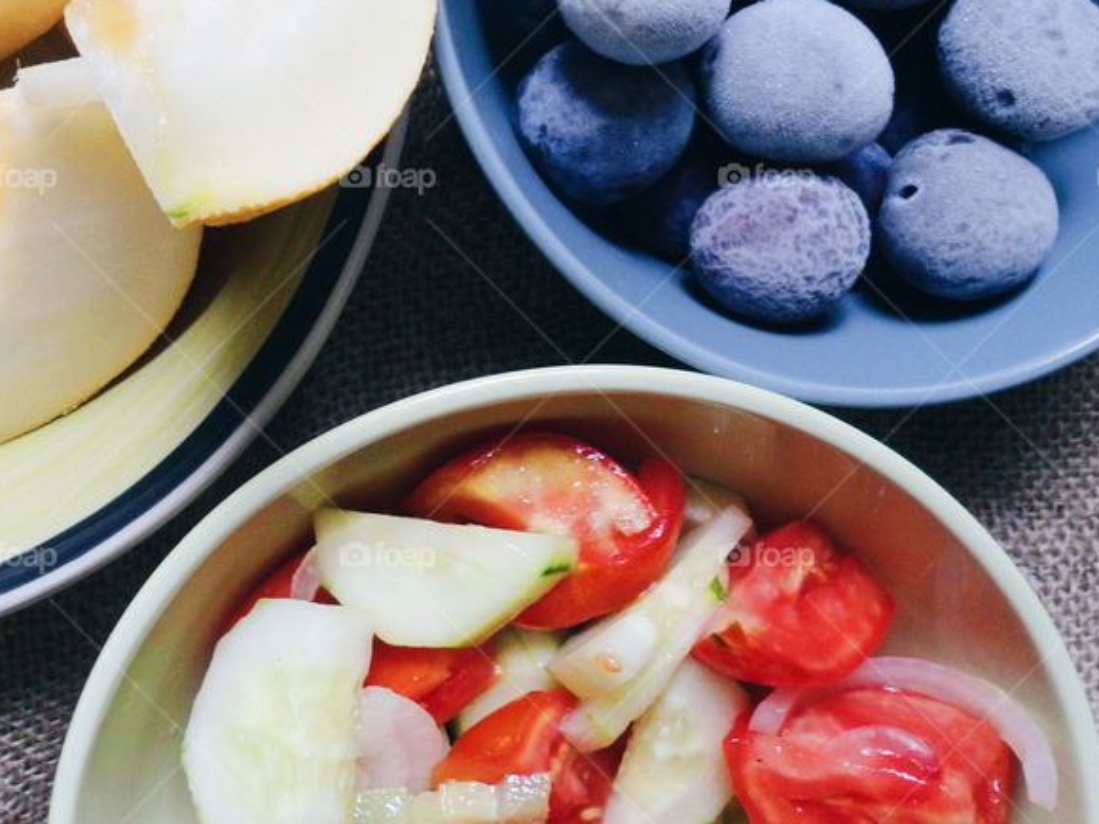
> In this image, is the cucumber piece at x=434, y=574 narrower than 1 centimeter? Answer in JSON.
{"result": false}
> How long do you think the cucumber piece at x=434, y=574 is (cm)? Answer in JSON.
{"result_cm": 4.0}
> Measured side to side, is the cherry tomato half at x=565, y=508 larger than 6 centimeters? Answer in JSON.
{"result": false}
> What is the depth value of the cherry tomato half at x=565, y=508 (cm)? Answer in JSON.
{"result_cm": 37.3}
